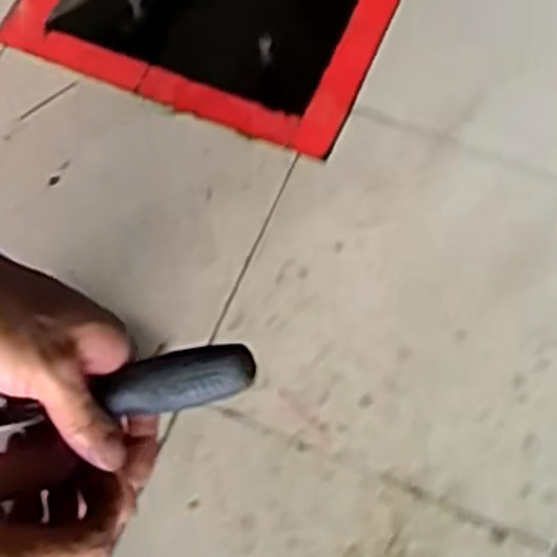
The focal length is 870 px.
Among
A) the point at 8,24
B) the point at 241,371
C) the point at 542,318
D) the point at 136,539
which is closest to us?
the point at 241,371

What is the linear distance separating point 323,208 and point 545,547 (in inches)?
28.89

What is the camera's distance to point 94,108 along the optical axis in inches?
70.00

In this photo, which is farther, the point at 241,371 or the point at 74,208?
the point at 74,208

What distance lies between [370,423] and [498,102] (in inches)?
27.83

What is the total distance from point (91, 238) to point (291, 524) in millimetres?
653

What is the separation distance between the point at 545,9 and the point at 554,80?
243mm

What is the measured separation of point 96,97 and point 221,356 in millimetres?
1433

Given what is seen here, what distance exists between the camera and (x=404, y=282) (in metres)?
1.693

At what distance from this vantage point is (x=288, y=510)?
1.564 m

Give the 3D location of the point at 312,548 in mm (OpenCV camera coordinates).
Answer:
(59, 468, 1525)

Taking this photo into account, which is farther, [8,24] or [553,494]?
[8,24]

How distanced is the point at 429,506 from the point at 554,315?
0.439 meters

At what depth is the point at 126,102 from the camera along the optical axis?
1777mm

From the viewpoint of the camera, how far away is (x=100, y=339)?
1.492ft

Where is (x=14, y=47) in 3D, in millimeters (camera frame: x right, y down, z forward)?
(-558, -487, 1815)

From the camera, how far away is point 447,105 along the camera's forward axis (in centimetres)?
178.6

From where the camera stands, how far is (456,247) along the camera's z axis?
1712mm

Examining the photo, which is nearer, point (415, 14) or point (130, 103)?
point (130, 103)

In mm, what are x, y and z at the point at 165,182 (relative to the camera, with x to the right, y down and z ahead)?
(-224, -191, 1717)

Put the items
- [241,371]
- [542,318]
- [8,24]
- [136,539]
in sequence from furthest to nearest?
[8,24]
[542,318]
[136,539]
[241,371]

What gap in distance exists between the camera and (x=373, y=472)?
1604 mm

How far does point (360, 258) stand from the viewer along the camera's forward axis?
67.02 inches
